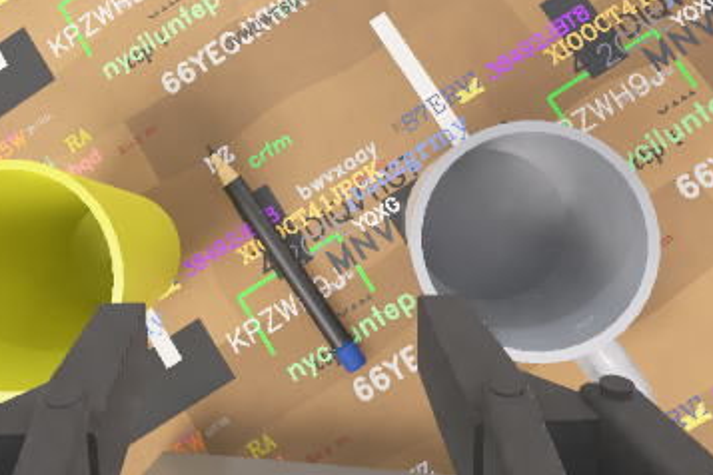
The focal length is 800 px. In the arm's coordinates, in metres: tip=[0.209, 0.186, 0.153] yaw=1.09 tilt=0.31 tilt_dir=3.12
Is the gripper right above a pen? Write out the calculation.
Pen: at (290, 266)
Going straight down, the gripper lands at: (343, 256)
Offset right in the image ≈ -0.020 m
Offset up in the image ≈ -0.003 m
Image right, in the arm's axes = (cos(yaw), sin(yaw)) = (cos(1.09), sin(1.09)) = (0.462, 0.887)
Image up, in the arm's axes = (-sin(yaw), cos(yaw)) = (-0.887, 0.462)
Move = offset right × image right + offset up × image up = -0.020 × (0.462, 0.887) + (-0.003) × (-0.887, 0.462) = (-0.007, -0.019) m
New position = tip + move = (0.209, 0.186) + (-0.007, -0.019) = (0.202, 0.167) m
Length of the move = √((-0.007)² + (-0.019)²) = 0.02025 m
Lined up (within 0.02 m)? 0.02025 ≥ 0.02, so no
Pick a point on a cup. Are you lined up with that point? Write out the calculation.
Cup: at (24, 270)
Going straight down, the gripper lands at: (343, 256)
Offset right in the image ≈ -0.120 m
Offset up in the image ≈ -0.001 m
Image right, in the arm's axes = (cos(yaw), sin(yaw)) = (cos(1.09), sin(1.09)) = (0.462, 0.887)
Image up, in the arm's axes = (-sin(yaw), cos(yaw)) = (-0.887, 0.462)
Move = offset right × image right + offset up × image up = -0.120 × (0.462, 0.887) + (-0.001) × (-0.887, 0.462) = (-0.055, -0.107) m
New position = tip + move = (0.209, 0.186) + (-0.055, -0.107) = (0.154, 0.079) m
Length of the move = √((-0.055)² + (-0.107)²) = 0.120 m
Lined up (within 0.02 m)? 0.120 ≥ 0.02, so no
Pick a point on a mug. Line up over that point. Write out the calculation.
Mug: at (540, 242)
Going straight down, the gripper lands at: (343, 256)
Offset right in the image ≈ 0.079 m
Offset up in the image ≈ 0.005 m
Image right, in the arm's axes = (cos(yaw), sin(yaw)) = (cos(1.09), sin(1.09)) = (0.462, 0.887)
Image up, in the arm's axes = (-sin(yaw), cos(yaw)) = (-0.887, 0.462)
Move = offset right × image right + offset up × image up = 0.079 × (0.462, 0.887) + 0.005 × (-0.887, 0.462) = (0.032, 0.072) m
New position = tip + move = (0.209, 0.186) + (0.032, 0.072) = (0.241, 0.258) m
Length of the move = √(0.032² + 0.072²) = 0.079 m
Already lined up (within 0.02 m)? 0.079 ≥ 0.02, so no
